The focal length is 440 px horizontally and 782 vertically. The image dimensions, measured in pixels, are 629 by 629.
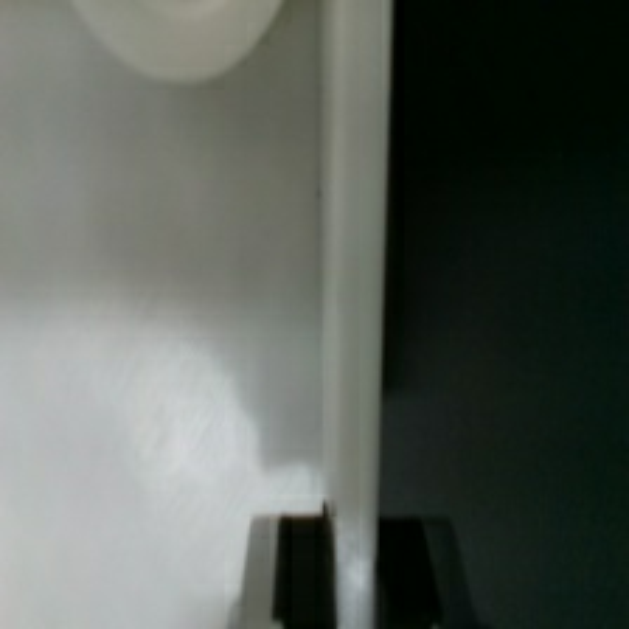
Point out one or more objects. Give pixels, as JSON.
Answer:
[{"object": "round socket", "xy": [169, 23]}]

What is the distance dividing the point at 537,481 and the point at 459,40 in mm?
64

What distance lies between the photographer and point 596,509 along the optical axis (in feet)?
0.371

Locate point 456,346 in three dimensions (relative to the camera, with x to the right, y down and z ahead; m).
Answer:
(0.031, 0.005, 0.100)

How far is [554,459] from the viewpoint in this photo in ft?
0.356

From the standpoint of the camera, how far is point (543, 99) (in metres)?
0.091

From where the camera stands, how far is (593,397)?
106 millimetres

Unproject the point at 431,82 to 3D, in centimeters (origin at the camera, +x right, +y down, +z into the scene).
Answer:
(2.2, -2.5, 8.8)

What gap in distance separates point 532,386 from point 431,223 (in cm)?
3.5

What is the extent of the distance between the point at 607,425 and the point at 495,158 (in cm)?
5.0

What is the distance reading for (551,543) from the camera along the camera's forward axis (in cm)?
11.4

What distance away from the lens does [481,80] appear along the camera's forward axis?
3.50 inches

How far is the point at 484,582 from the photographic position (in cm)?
11.4

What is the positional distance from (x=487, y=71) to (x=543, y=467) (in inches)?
2.23

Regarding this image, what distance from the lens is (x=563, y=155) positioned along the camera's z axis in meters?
0.094
